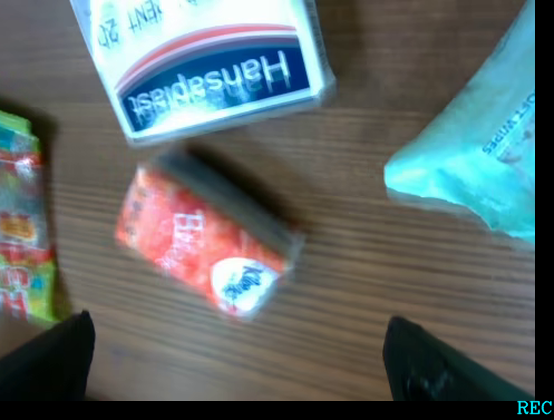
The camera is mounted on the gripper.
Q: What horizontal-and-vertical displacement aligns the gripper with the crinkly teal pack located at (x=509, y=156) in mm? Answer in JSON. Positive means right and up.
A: {"right_mm": 69, "up_mm": 43}
